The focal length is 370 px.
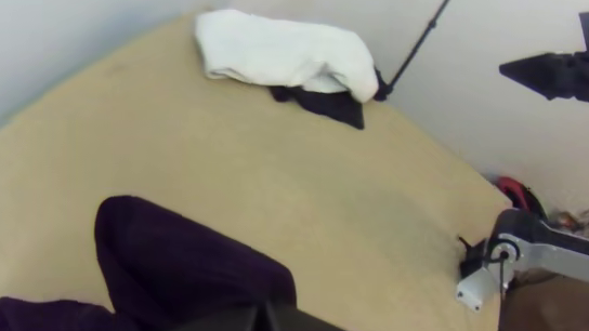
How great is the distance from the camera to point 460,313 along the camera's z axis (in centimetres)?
46.7

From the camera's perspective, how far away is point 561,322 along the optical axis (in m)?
0.76

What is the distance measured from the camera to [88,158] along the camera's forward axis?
1.368 feet

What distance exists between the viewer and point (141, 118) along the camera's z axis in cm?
48.7

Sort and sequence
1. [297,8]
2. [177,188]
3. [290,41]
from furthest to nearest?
[297,8]
[290,41]
[177,188]

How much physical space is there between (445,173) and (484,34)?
1351 millimetres

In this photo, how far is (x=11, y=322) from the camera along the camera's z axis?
10.04 inches

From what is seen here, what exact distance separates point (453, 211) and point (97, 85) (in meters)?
0.60

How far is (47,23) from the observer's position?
44.2cm

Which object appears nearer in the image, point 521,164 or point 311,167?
point 311,167

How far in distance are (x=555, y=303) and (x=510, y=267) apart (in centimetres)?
60.0

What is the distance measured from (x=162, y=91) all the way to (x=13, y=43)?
9.62 inches

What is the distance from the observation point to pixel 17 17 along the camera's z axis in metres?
0.38

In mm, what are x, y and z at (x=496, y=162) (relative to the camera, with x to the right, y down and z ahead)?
(1206, -48, 2005)

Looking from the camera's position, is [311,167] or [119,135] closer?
[119,135]

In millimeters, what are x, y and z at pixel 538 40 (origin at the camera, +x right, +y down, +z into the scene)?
(1203, -647, 1481)

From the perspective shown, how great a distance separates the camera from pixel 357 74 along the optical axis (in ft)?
2.07

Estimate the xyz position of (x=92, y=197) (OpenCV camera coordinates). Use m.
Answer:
(-0.232, 0.032, 0.386)

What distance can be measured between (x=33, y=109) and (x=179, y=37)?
0.984ft

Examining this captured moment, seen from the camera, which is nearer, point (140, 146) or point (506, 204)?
point (140, 146)

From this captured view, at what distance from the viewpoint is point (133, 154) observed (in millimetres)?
444

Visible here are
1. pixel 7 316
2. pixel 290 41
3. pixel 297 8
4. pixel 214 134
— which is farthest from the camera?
pixel 297 8

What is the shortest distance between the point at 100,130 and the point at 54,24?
204mm
